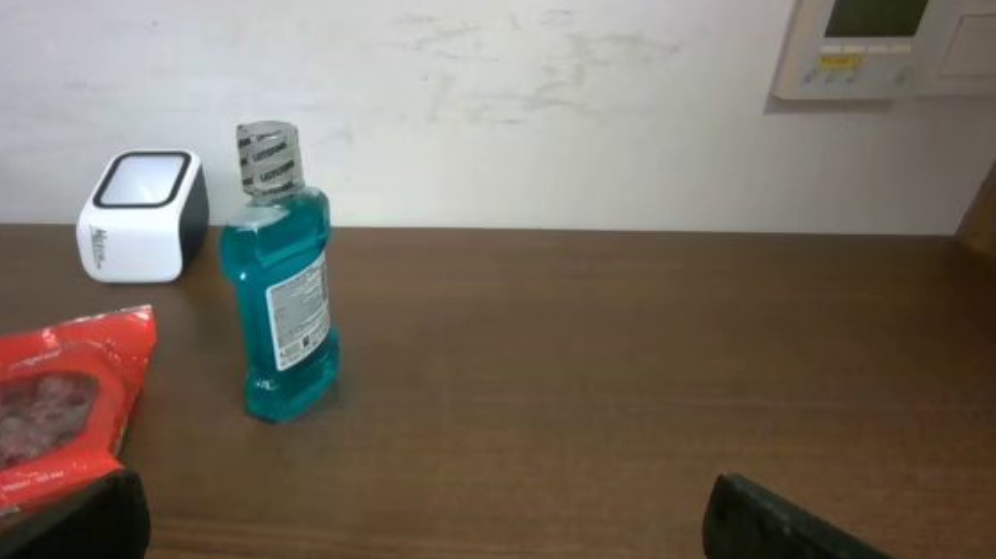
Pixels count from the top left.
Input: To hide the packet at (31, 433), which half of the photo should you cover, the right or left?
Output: left
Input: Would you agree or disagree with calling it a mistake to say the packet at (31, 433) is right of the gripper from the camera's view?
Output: agree
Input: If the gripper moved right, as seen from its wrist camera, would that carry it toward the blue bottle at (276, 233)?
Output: no
